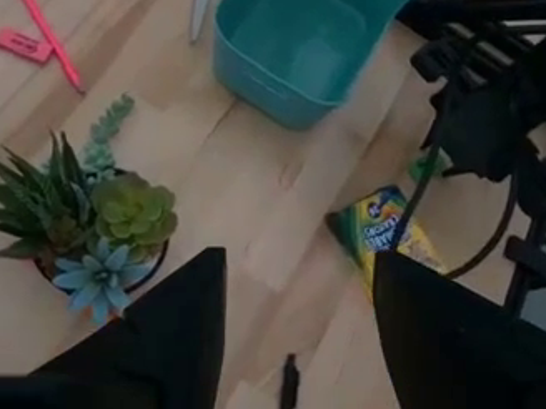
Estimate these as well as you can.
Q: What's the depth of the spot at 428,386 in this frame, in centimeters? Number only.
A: 8.2
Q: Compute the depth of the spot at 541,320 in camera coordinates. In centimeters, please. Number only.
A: 164.7
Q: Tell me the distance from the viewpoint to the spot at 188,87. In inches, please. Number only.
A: 20.5
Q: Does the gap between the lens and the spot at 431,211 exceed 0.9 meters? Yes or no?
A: no
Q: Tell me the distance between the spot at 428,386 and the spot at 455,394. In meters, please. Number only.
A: 0.008
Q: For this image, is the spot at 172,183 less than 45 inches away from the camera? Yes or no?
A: yes
